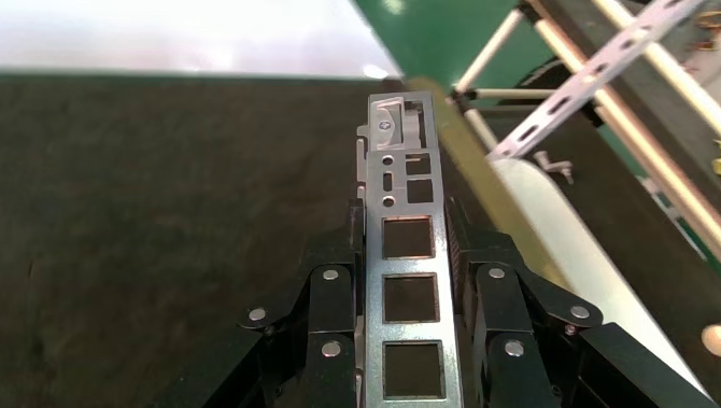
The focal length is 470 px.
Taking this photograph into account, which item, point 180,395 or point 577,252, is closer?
point 180,395

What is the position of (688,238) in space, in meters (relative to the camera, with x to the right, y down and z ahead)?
(1.005, 0.106, 1.388)

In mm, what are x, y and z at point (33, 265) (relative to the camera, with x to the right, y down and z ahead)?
(-153, 29, 223)

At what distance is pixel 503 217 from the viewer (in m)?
0.373

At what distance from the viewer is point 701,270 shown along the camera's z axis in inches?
52.50

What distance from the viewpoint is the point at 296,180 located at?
12.40 inches

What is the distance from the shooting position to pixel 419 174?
16.5 centimetres

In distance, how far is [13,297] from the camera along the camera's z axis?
0.212 metres

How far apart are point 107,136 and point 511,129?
117.4cm

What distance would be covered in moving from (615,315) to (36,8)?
625mm

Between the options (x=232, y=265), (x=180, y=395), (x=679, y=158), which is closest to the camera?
(x=180, y=395)

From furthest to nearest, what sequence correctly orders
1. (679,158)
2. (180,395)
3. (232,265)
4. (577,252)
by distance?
(679,158) > (577,252) > (232,265) > (180,395)

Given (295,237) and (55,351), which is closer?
(55,351)

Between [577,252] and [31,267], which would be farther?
[577,252]

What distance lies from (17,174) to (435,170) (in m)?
0.216

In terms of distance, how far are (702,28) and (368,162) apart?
3.893 ft

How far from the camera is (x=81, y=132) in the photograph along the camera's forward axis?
0.893 ft

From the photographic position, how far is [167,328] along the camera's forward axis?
0.230m

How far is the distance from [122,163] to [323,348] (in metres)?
0.223

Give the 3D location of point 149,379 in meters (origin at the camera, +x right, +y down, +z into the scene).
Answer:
(-0.096, 0.080, 0.214)

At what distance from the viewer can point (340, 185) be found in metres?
0.328

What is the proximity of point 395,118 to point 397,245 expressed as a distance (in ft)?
0.184

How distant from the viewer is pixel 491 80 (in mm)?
1576
